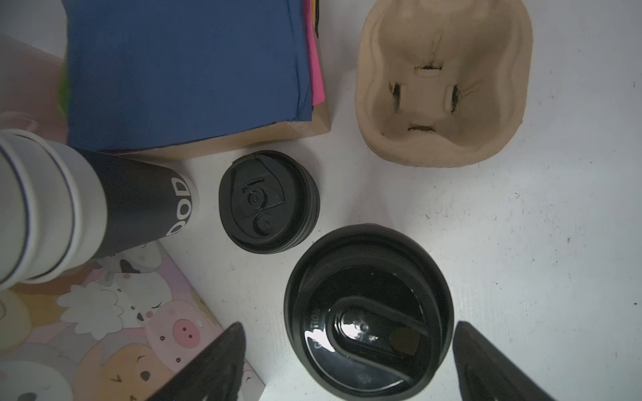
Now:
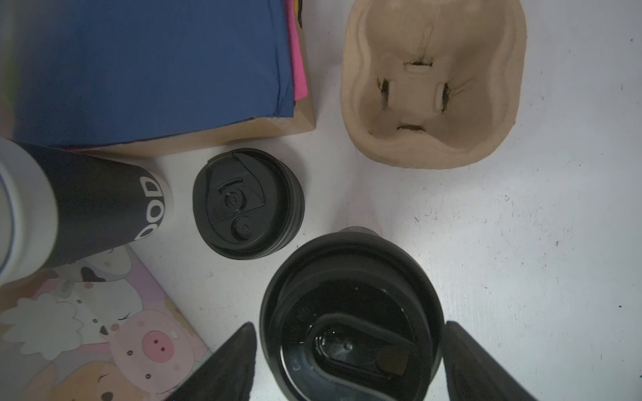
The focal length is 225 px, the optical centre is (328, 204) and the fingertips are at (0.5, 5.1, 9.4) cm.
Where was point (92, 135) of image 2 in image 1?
[132, 140]
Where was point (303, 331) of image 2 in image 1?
[323, 312]
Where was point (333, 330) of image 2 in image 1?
[351, 312]
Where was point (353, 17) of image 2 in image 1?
[367, 27]
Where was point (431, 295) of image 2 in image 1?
[439, 281]
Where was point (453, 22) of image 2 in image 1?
[462, 28]
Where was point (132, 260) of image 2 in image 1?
[162, 255]
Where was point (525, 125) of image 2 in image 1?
[534, 124]
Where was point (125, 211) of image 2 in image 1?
[158, 209]
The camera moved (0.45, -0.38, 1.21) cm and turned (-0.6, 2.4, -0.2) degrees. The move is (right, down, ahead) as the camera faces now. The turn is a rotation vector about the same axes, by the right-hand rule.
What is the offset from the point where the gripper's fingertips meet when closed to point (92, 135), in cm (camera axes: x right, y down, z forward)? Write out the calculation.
In image 1: (132, 140)
Lens distortion: small
With the camera's turn undone = (132, 140) rotated by (0.6, -2.4, 0.2) degrees = (114, 134)
Disparity in x = 114 - 92 = 22 px
Pixels from centre = 114 - 328 = -214 px
Depth = (focal length · move right - pixels from centre · move ahead) / disparity = (225 · 0.45 - (-214) · 1.21) / 22 = (101.25 - (-258.94)) / 22 = 360.19 / 22 = 16.4 cm
Right of the camera ≈ -17.3 cm
Down from the camera ≈ -4.7 cm
Offset = (right, down, depth) - fingertips = (-17.3, -4.7, 16.4) - (0.5, 5.1, 9.4) = (-17.8, -9.8, 7.0) cm
Between the fingers? no
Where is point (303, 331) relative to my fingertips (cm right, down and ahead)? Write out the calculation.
In image 1: (323, 312)
Lens distortion: small
With the camera's turn undone = (323, 312) rotated by (0.6, -2.4, 0.2) degrees = (313, 309)
Disparity in y = 309 - 331 = -22 px
Pixels from centre = 309 - 204 = 105 px
Depth = (focal length · move down - pixels from centre · move ahead) / disparity = (225 · (-0.38) - 105 · 1.21) / (-22) = (-85.5 - 127.05) / (-22) = -212.55 / (-22) = 9.7 cm
Right of the camera ≈ -1.1 cm
Down from the camera ≈ 5.1 cm
Offset = (right, down, depth) - fingertips = (-1.1, 5.1, 9.7) - (0.5, 5.1, 9.4) = (-1.6, 0.0, 0.3) cm
Between the fingers? yes
